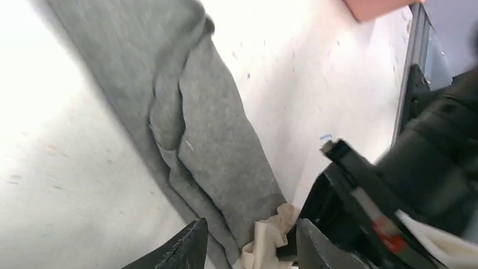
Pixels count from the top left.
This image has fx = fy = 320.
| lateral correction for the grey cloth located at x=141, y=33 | left |
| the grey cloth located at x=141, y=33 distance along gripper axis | 12 centimeters |
